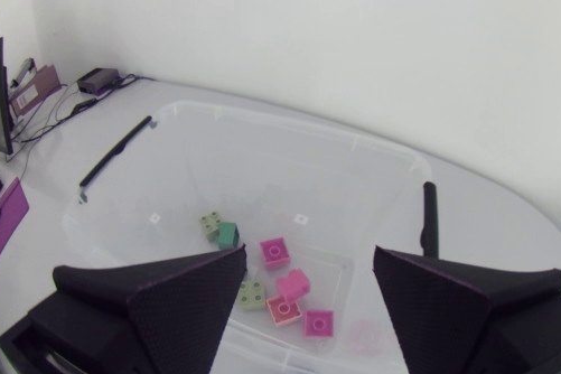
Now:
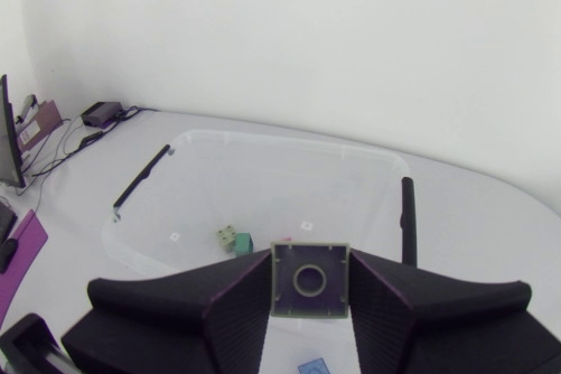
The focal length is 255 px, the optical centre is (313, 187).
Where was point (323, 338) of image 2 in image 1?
[308, 349]
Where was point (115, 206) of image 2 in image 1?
[82, 185]
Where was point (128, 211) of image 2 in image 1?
[95, 191]
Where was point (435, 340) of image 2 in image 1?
on the gripper
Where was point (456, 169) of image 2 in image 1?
[466, 172]
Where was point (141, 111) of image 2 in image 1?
[138, 79]
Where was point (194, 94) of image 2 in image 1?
[194, 65]
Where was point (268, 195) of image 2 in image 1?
[260, 182]
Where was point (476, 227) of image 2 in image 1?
[483, 238]
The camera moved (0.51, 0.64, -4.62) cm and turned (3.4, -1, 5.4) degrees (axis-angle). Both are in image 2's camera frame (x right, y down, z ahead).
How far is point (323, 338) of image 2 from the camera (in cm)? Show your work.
In image 1: (308, 349)
Lens distortion: too large to triangulate
Depth by eye ≈ 28.3 cm
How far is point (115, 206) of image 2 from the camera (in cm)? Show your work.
In image 1: (82, 185)
Lens distortion: too large to triangulate
Depth by eye ≈ 20.2 cm
